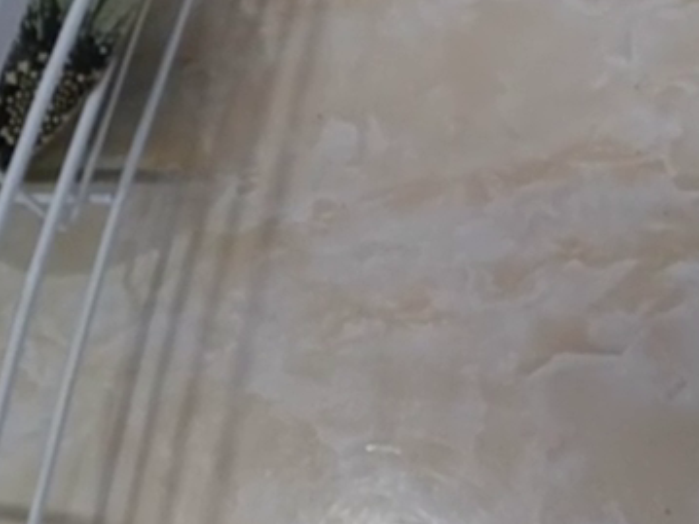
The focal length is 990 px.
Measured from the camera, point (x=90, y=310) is 28.2 centimeters away.
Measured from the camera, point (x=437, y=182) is 29.4 centimeters away.
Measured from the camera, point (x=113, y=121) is 33.6 centimeters away.
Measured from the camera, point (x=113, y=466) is 28.0 centimeters away.
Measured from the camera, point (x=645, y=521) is 23.5 centimeters away.
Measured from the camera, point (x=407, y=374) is 26.9 centimeters away.
